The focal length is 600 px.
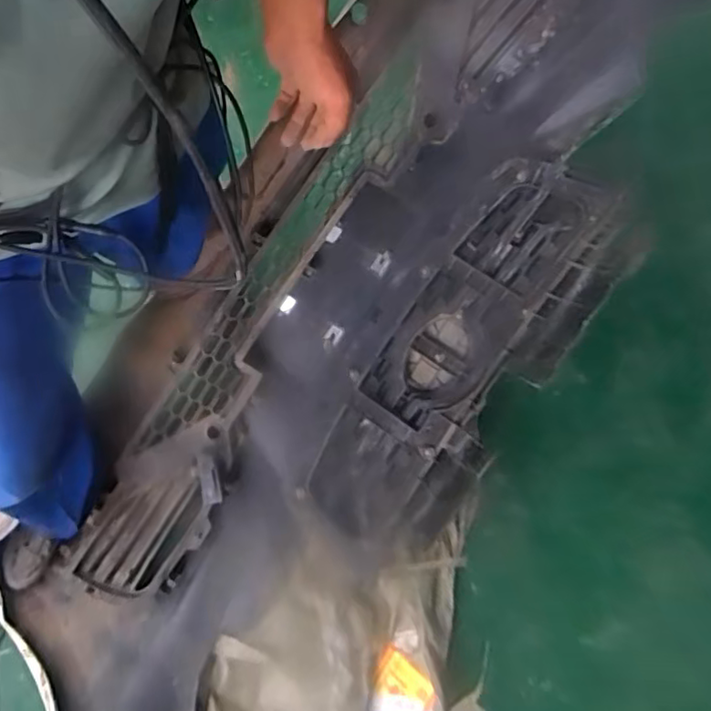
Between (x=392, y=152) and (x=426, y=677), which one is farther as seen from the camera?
(x=426, y=677)

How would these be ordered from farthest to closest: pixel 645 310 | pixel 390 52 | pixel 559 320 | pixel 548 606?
pixel 645 310, pixel 548 606, pixel 559 320, pixel 390 52

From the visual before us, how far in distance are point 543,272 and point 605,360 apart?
1.223ft

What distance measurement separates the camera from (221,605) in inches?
46.02

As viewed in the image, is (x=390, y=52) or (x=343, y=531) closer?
(x=390, y=52)

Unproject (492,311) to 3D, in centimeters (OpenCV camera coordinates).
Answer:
(23.7, -9.8, 120.0)

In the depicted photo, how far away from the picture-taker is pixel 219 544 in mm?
1196

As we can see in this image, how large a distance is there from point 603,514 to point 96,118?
4.215 feet

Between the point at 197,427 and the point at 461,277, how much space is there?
571 millimetres

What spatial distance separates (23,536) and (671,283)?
1.417 meters

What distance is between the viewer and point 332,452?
48.70 inches

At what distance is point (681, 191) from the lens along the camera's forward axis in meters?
1.565

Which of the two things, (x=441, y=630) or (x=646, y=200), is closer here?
(x=441, y=630)

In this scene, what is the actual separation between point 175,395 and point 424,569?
557mm

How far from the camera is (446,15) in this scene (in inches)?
37.69

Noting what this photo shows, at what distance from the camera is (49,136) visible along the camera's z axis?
30.9cm

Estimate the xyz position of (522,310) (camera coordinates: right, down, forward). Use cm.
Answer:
(28.4, -9.8, 118.1)

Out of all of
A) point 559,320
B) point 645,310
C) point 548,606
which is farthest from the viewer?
point 645,310

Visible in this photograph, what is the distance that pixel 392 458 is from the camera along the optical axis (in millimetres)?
1223

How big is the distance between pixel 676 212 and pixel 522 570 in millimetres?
881

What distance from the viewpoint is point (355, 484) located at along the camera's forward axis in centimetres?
124.1

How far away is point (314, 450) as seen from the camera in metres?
1.245

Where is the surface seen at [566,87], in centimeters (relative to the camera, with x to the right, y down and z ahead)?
(35.4, -47.0, 105.6)
